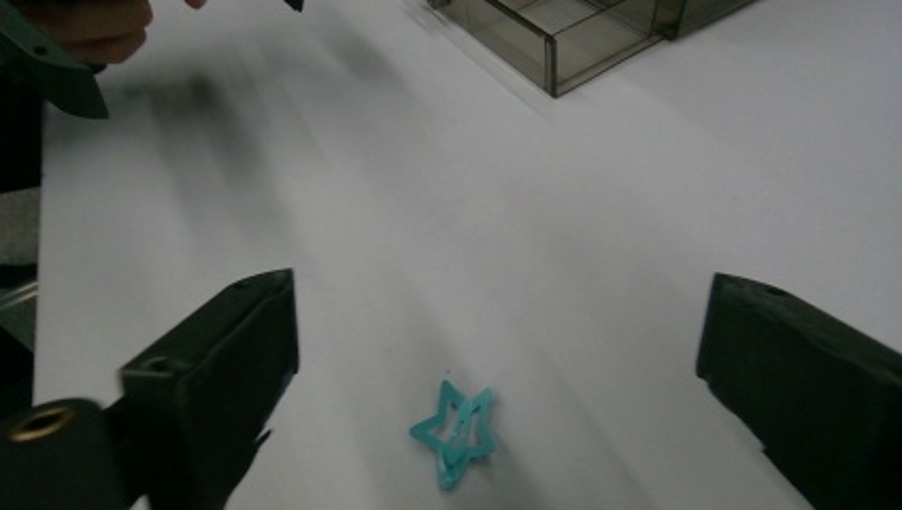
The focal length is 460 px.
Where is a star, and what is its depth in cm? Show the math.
Location: (456, 434)
Endpoints: (432, 450), (492, 393)
Size in the image = sqrt((492 - 432)^2 + (450 - 393)^2) = 83 px
Physical size ≈ 2.4 cm
Depth = focal length * physical size / size in the image = 460 * 2.4 / 83 = 13.3 cm
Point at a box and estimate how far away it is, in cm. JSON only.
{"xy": [579, 43], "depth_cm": 21.2}
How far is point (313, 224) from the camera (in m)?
0.198
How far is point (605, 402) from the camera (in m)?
0.138
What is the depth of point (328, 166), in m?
0.219
